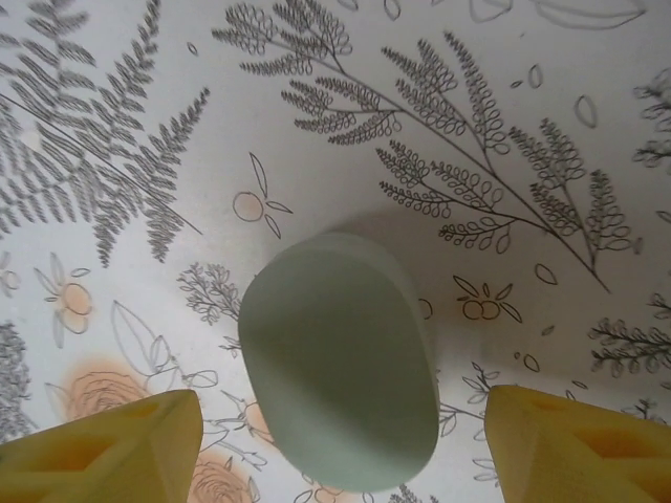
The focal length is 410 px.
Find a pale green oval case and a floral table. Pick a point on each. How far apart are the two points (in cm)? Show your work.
Pale green oval case: pixel (338, 367), depth ≈ 8.4 cm
Floral table: pixel (545, 84), depth ≈ 8.7 cm
Gap across the image ≈ 7.5 cm
Depth gap = 8.7 − 8.4 = 0.3 cm
Total distance = √(gap across the image² + depth gap²) = √(7.5² + 0.3²) = 7.5 cm
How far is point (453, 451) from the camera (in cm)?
11.4
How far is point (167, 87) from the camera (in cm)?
10.4
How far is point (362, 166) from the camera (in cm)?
9.9
